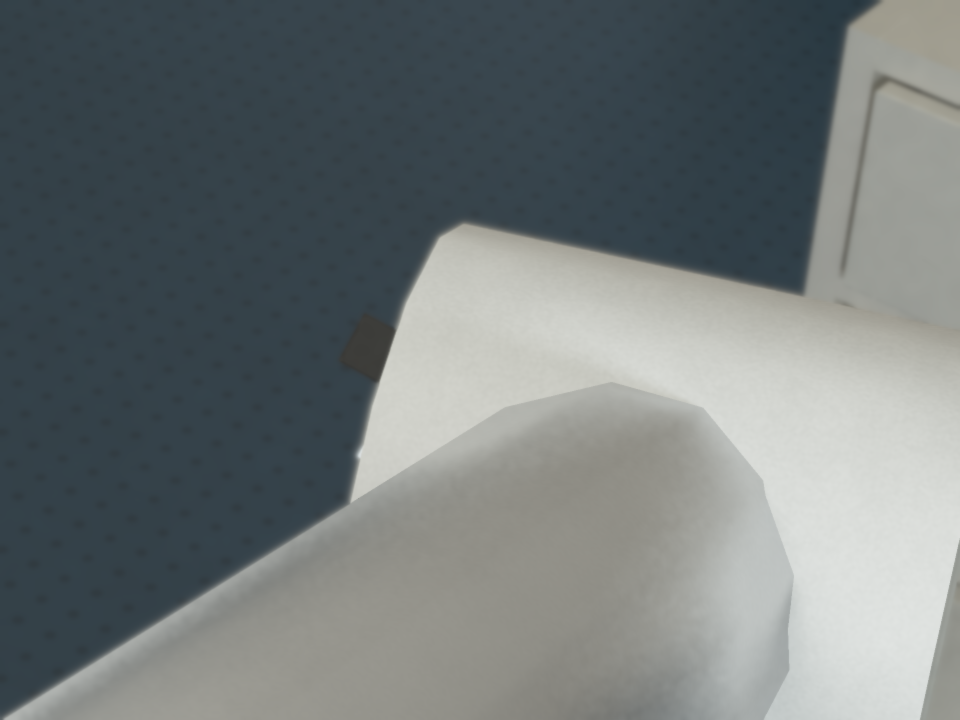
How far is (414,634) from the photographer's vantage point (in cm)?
36.5

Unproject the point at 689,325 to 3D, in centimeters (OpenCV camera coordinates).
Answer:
(3.0, -0.5, 46.2)

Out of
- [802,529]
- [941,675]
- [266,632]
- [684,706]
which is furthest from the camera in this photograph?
[941,675]

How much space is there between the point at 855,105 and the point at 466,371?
109.5 centimetres

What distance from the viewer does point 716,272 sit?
2.520m

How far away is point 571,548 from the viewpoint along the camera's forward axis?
0.400 m

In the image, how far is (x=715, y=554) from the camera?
16.73 inches

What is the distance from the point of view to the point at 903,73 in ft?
4.939

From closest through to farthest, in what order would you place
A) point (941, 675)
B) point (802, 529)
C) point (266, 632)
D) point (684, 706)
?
point (266, 632) → point (684, 706) → point (802, 529) → point (941, 675)

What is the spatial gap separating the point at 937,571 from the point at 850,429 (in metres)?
0.023

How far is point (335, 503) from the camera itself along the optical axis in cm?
225.8

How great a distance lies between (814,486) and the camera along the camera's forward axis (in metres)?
0.445

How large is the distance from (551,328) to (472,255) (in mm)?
20

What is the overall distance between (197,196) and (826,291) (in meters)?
1.039

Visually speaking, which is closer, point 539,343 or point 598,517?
point 598,517

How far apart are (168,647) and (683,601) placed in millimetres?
84

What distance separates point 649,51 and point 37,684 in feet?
3.080

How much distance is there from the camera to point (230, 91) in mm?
2678

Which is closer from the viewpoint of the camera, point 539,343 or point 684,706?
point 684,706

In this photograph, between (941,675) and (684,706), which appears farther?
(941,675)

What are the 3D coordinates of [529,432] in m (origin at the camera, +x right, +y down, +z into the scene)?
(0.007, 0.010, 0.430)

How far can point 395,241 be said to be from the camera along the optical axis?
2.521 m

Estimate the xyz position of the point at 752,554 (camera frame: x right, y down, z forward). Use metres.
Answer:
(0.036, 0.026, 0.434)
